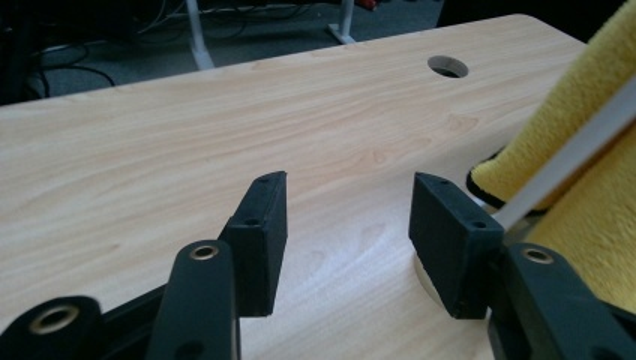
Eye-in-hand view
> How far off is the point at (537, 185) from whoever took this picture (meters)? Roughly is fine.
~0.12 m.
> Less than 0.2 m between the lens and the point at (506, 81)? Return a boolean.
False
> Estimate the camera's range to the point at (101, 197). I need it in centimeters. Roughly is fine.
~23 cm.
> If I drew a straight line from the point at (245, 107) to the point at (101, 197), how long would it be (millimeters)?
~141 mm.
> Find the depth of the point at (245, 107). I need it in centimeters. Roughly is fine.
~31 cm.
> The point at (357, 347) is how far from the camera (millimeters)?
~181 mm.
